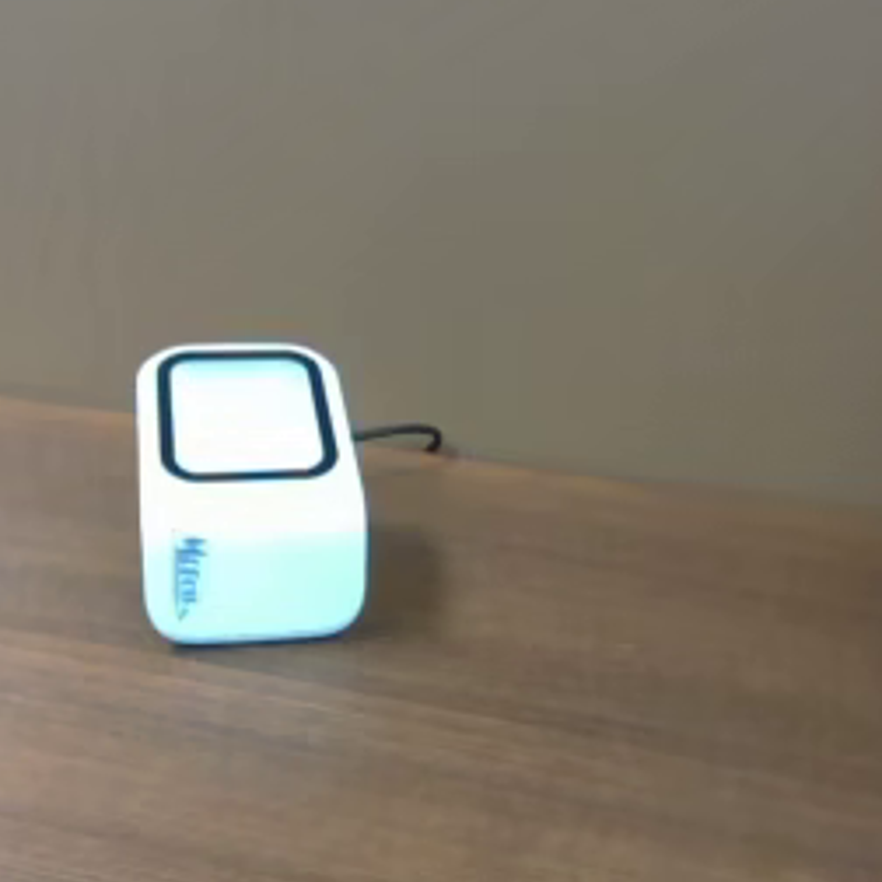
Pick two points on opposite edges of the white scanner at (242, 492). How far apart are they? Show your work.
True span: about 8.7 cm
Edges: (140, 496), (360, 489)
Apparent span = sqrt((360 - 140)^2 + (496 - 489)^2) = 220 px
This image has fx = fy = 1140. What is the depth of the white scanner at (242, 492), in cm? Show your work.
Distance = focal length * true span / apparent span = 1140 * 8.7 / 220 = 45.1 cm
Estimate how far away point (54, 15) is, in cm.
59.1
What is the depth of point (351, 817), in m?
0.373
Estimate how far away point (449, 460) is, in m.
0.637
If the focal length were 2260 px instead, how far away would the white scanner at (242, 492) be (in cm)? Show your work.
Distance = focal length * true span / apparent span = 2260 * 8.7 / 220 = 89.4 cm
